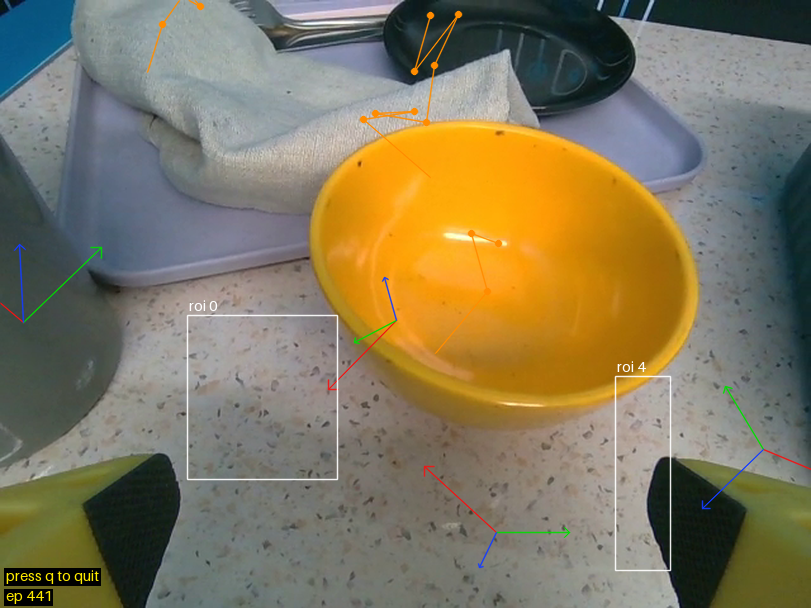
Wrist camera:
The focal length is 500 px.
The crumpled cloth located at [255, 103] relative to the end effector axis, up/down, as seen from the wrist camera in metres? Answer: up: 0.053m
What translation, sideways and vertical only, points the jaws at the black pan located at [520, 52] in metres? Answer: right: 0.066m; up: 0.073m
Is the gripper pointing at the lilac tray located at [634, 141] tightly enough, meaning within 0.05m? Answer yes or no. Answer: no
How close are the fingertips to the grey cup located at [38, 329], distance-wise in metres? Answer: 0.110m
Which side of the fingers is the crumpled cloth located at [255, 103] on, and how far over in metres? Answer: left: 0.072m
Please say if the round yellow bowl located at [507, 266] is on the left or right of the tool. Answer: right
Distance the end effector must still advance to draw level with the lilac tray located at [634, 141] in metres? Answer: 0.218m
